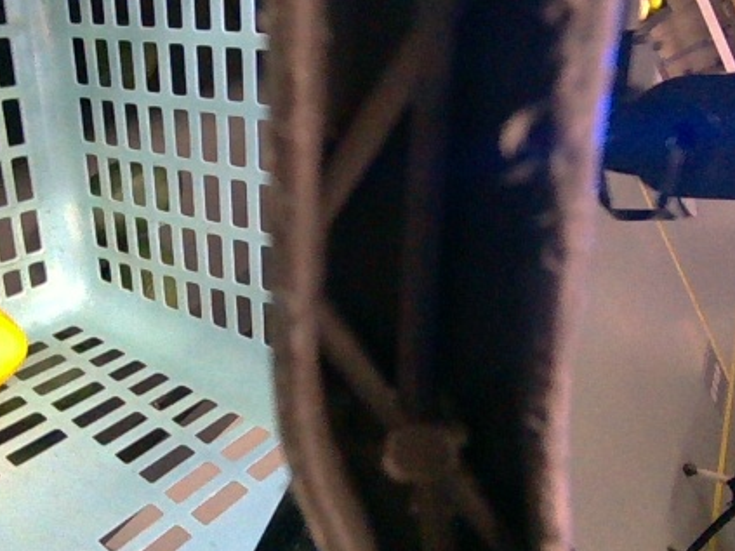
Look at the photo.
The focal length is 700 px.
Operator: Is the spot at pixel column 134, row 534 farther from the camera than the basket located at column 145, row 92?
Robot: Nope
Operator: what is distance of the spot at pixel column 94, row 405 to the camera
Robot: Approximately 29.2 cm
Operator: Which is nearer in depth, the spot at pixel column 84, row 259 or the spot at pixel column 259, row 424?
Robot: The spot at pixel column 259, row 424
